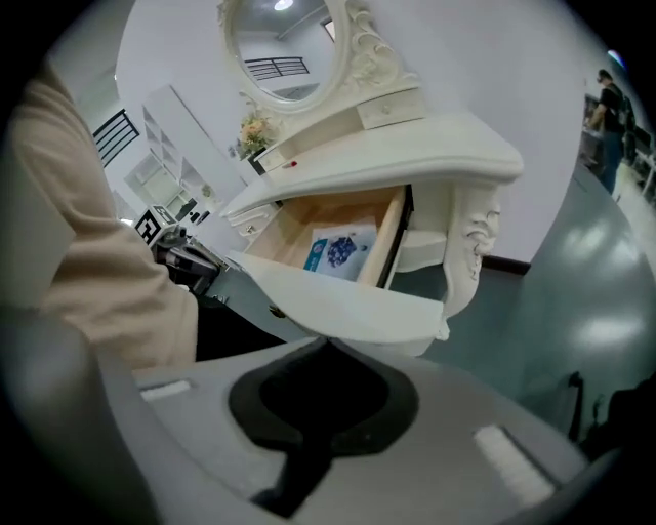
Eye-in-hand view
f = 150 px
sensor-to-pixel (249, 207) distance: 17.7 inches
pixel (334, 216) z-depth: 15.8 inches
camera depth of pixel (375, 253): 6.8 inches
